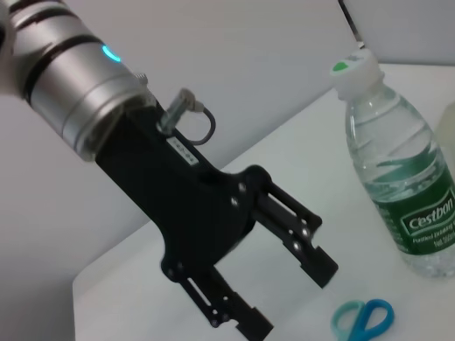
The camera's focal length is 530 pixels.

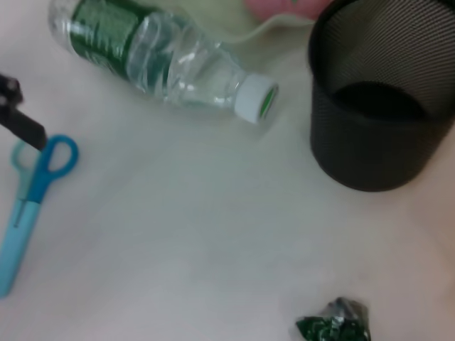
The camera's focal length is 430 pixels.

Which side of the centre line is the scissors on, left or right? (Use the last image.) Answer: left
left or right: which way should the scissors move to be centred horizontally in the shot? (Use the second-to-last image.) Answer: left
